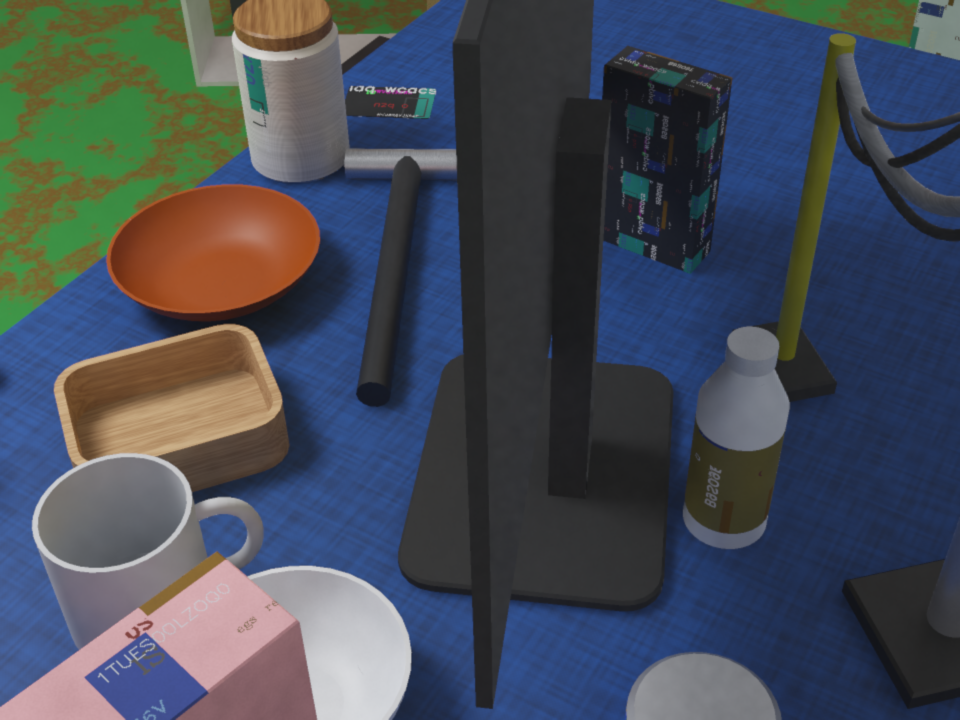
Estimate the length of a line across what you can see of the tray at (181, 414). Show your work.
True size ≈ 14.4 cm
Opposite edges: (66, 444), (278, 389)
Apparent size = sqrt((278 - 66)^2 + (444 - 389)^2) = 219 px
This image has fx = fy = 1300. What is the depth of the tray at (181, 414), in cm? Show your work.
Depth = focal length * true size / apparent size = 1300 * 14.4 / 219 = 85.5 cm
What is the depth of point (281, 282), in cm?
104.3
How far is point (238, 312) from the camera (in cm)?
98.0
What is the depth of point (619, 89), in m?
0.987
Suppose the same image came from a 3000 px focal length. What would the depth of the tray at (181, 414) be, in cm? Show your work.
Depth = focal length * true size / apparent size = 3000 * 14.4 / 219 = 197.3 cm
